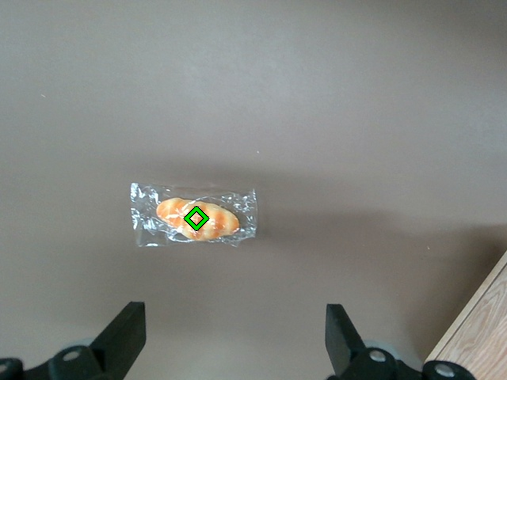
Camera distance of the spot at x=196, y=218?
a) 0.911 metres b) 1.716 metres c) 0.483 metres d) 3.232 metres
c)
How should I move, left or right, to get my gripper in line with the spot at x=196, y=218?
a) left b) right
a)
